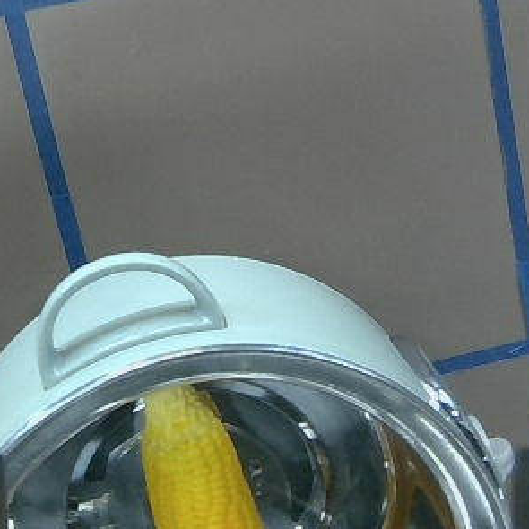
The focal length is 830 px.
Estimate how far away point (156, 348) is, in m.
0.306
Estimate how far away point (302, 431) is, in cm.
41.5
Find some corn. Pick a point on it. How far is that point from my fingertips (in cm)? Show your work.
Where the fingertips would meet: pixel (251, 471), depth ~ 16.0 cm
Corn: pixel (208, 524), depth ~ 36.2 cm
Ahead = object depth - fingertip depth = 36.2 - 16.0 = 20.2 cm
Right of the fingertips ~ -0.4 cm
Down from the fingertips ~ 9.7 cm
Distance = sqrt(ahead**2 + right**2 + down**2) = sqrt(20.2**2 + (-0.4)**2 + 9.7**2) = 22.4 cm
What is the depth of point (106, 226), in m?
0.429
